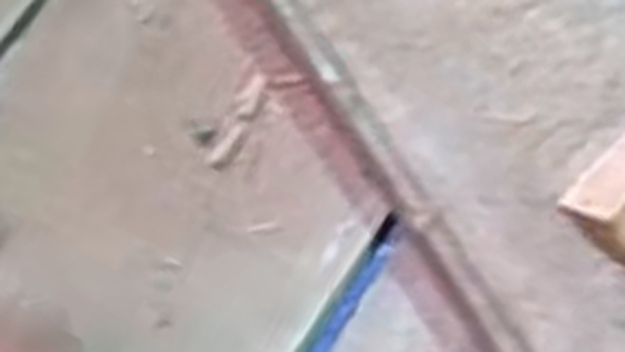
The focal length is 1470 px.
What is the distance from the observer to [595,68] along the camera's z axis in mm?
543

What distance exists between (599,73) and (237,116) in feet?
0.527

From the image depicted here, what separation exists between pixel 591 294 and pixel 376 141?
0.100m

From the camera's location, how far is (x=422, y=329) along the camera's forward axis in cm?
57.9

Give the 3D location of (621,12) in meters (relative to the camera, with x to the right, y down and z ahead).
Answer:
(0.117, -0.062, 0.550)

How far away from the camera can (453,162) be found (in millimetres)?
533

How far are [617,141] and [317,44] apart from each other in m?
0.121

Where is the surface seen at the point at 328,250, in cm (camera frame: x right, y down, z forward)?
(0.7, 3.0, 59.4)

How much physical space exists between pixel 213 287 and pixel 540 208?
145 millimetres

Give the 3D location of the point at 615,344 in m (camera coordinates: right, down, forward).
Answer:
(0.105, 0.058, 0.501)

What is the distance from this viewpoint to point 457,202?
528 millimetres

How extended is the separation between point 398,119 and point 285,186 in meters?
0.084

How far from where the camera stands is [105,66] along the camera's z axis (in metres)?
0.640

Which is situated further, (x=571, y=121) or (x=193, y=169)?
(x=193, y=169)

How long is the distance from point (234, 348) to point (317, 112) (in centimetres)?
10.6

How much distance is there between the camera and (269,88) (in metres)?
0.624

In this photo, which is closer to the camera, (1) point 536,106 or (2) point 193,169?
(1) point 536,106

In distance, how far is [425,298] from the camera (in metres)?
0.585

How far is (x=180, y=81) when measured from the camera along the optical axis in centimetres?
63.5

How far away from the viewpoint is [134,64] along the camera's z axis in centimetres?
64.0
